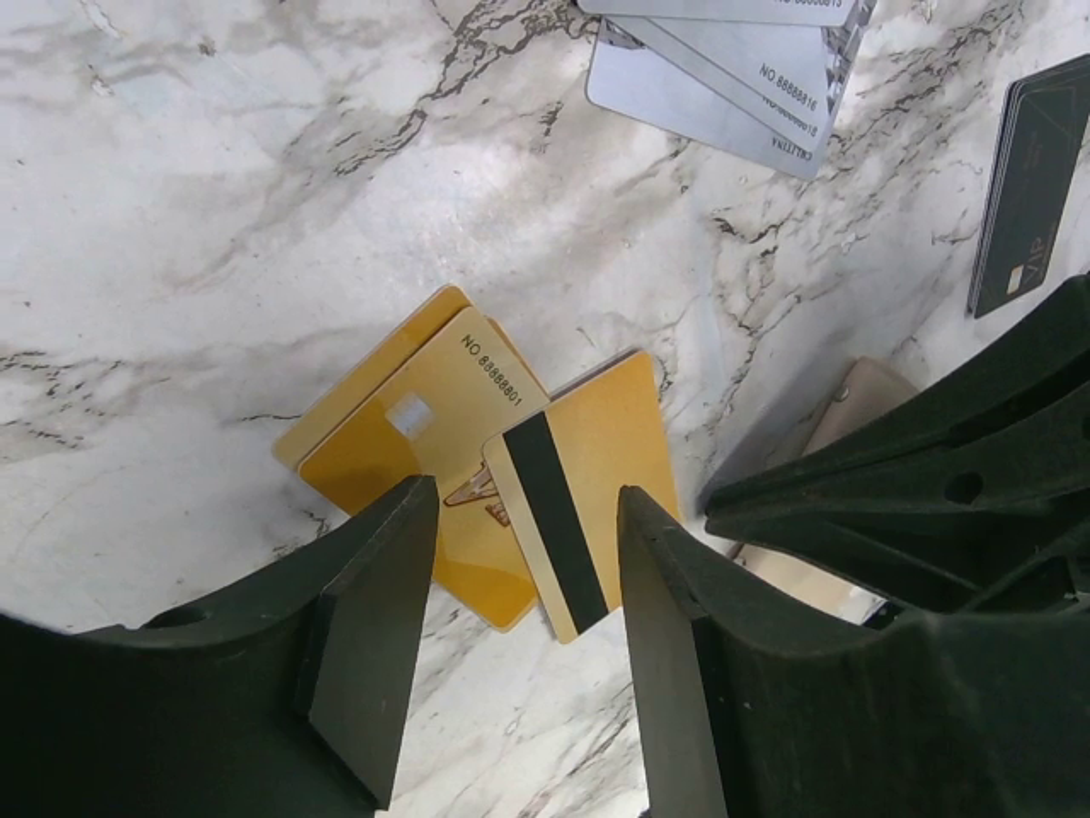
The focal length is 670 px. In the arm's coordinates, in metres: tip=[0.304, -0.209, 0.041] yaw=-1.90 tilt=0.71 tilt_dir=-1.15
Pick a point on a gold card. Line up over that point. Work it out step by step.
Gold card: pixel (562, 467)
Spot straight below the gripper: (473, 459)
Gap right in the picture ≈ 0.028 m
Gap up in the picture ≈ -0.010 m
Picture right, in the arm's axes = (cos(yaw), sin(yaw)) = (cos(-1.90), sin(-1.90)) = (-0.323, -0.946)
Picture up, in the arm's axes = (-sin(yaw), cos(yaw)) = (0.946, -0.323)
Move = gap right * picture right + gap up * picture up = 0.028 * (-0.323, -0.946) + (-0.010) * (0.946, -0.323) = (-0.019, -0.023) m
Target = tip + move = (0.304, -0.209) + (-0.019, -0.023) = (0.285, -0.232) m
Distance to move = sqrt((-0.019)^2 + (-0.023)^2) = 0.030 m
Lined up already (within 0.02 m)? 0.030 >= 0.02, so no
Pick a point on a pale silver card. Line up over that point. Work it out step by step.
Pale silver card: pixel (634, 84)
Spot straight below the gripper: (473, 459)
Gap right in the picture ≈ 0.045 m
Gap up in the picture ≈ 0.086 m
Picture right, in the arm's axes = (cos(yaw), sin(yaw)) = (cos(-1.90), sin(-1.90)) = (-0.323, -0.946)
Picture up, in the arm's axes = (-sin(yaw), cos(yaw)) = (0.946, -0.323)
Move = gap right * picture right + gap up * picture up = 0.045 * (-0.323, -0.946) + 0.086 * (0.946, -0.323) = (0.067, -0.070) m
Target = tip + move = (0.304, -0.209) + (0.067, -0.070) = (0.371, -0.279) m
Distance to move = sqrt(0.067^2 + (-0.070)^2) = 0.097 m
Lined up already (within 0.02 m)? 0.097 >= 0.02, so no
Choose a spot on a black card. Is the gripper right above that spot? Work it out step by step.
Black card: pixel (1046, 109)
Spot straight below the gripper: (473, 459)
Gap right in the picture ≈ 0.235 m
Gap up in the picture ≈ 0.082 m
Picture right, in the arm's axes = (cos(yaw), sin(yaw)) = (cos(-1.90), sin(-1.90)) = (-0.323, -0.946)
Picture up, in the arm's axes = (-sin(yaw), cos(yaw)) = (0.946, -0.323)
Move = gap right * picture right + gap up * picture up = 0.235 * (-0.323, -0.946) + 0.082 * (0.946, -0.323) = (0.002, -0.249) m
Target = tip + move = (0.304, -0.209) + (0.002, -0.249) = (0.306, -0.458) m
Distance to move = sqrt(0.002^2 + (-0.249)^2) = 0.249 m
Lined up (within 0.02 m)? 0.249 >= 0.02, so no
